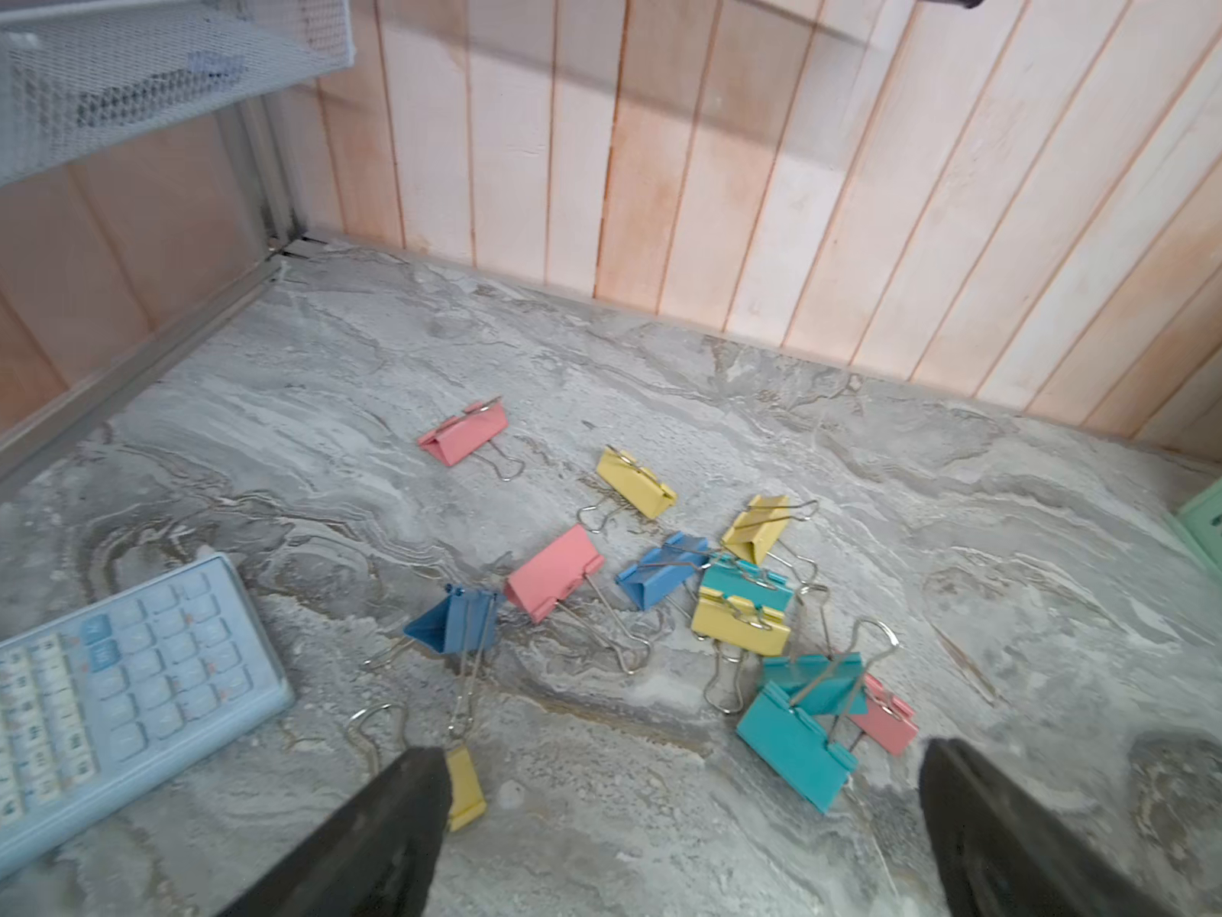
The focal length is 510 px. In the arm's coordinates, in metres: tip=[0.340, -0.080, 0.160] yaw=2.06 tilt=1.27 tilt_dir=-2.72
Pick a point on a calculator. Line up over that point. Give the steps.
Calculator: pixel (104, 698)
Going straight down, the gripper lands at: (598, 898)
Offset right in the picture ≈ -0.190 m
Offset up in the picture ≈ 0.047 m
Picture right, in the arm's axes = (cos(yaw), sin(yaw)) = (cos(2.06), sin(2.06)) = (-0.470, 0.883)
Picture up, in the arm's axes = (-sin(yaw), cos(yaw)) = (-0.883, -0.470)
Move = offset right × picture right + offset up × picture up = -0.190 × (-0.470, 0.883) + 0.047 × (-0.883, -0.470) = (0.048, -0.190) m
Goal = tip + move = (0.340, -0.080) + (0.048, -0.190) = (0.388, -0.270) m
Length of the move = √(0.048² + (-0.190)²) = 0.196 m
Lined up before moving (within 0.02 m)? 0.196 ≥ 0.02, so no
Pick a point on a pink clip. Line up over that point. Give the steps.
Pink clip: pixel (567, 562)
Going straight down, the gripper lands at: (598, 898)
Offset right in the picture ≈ -0.033 m
Offset up in the picture ≈ 0.131 m
Picture right, in the arm's axes = (cos(yaw), sin(yaw)) = (cos(2.06), sin(2.06)) = (-0.470, 0.883)
Picture up, in the arm's axes = (-sin(yaw), cos(yaw)) = (-0.883, -0.470)
Move = offset right × picture right + offset up × picture up = -0.033 × (-0.470, 0.883) + 0.131 × (-0.883, -0.470) = (-0.100, -0.091) m
Goal = tip + move = (0.340, -0.080) + (-0.100, -0.091) = (0.240, -0.171) m
Length of the move = √((-0.100)² + (-0.091)²) = 0.135 m
Lined up before moving (within 0.02 m)? 0.135 ≥ 0.02, so no
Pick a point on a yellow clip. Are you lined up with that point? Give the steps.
Yellow clip: pixel (725, 619)
Going straight down, the gripper lands at: (598, 898)
Offset right in the picture ≈ 0.053 m
Offset up in the picture ≈ 0.110 m
Picture right, in the arm's axes = (cos(yaw), sin(yaw)) = (cos(2.06), sin(2.06)) = (-0.470, 0.883)
Picture up, in the arm's axes = (-sin(yaw), cos(yaw)) = (-0.883, -0.470)
Move = offset right × picture right + offset up × picture up = 0.053 × (-0.470, 0.883) + 0.110 × (-0.883, -0.470) = (-0.122, -0.005) m
Goal = tip + move = (0.340, -0.080) + (-0.122, -0.005) = (0.218, -0.085) m
Length of the move = √((-0.122)² + (-0.005)²) = 0.122 m
Lined up (within 0.02 m)? 0.122 ≥ 0.02, so no
